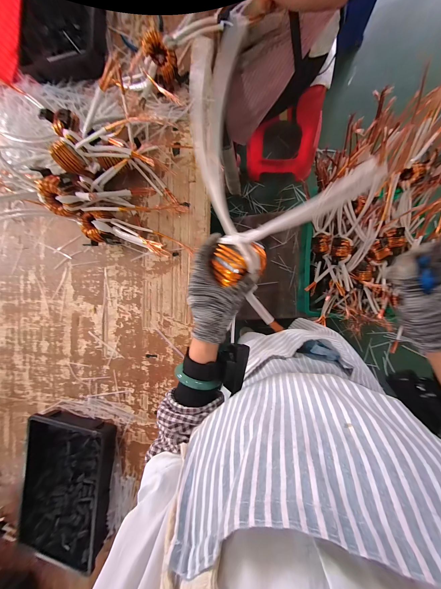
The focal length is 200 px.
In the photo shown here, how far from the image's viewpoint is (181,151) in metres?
0.556

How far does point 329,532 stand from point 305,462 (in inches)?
1.36

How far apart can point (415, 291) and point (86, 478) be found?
87.7cm

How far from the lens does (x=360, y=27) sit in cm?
110.4

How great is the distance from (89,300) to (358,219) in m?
0.957

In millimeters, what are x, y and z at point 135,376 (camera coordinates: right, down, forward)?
(-239, 235, 565)

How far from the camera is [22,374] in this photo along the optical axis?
0.679 metres

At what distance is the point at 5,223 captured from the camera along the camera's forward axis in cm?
66.8

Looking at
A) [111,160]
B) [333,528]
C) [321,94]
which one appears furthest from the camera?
[321,94]

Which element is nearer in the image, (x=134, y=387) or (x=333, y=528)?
(x=333, y=528)

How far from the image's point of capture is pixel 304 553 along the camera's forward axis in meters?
0.105

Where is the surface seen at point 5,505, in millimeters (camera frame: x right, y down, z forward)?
(-725, 717, 671)

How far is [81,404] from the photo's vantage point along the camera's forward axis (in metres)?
0.609

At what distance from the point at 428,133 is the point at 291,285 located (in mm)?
709

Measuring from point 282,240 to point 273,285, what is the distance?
0.249 m

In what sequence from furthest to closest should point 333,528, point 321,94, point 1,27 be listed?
point 321,94, point 1,27, point 333,528

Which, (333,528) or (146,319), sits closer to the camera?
(333,528)

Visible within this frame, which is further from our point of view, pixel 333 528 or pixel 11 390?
pixel 11 390

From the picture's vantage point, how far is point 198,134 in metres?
0.538

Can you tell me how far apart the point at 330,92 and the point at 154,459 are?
1919 millimetres

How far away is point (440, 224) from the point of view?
68.1 cm

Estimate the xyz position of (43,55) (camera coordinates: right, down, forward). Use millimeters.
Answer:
(-495, -666, 594)

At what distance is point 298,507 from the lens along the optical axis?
0.347 feet
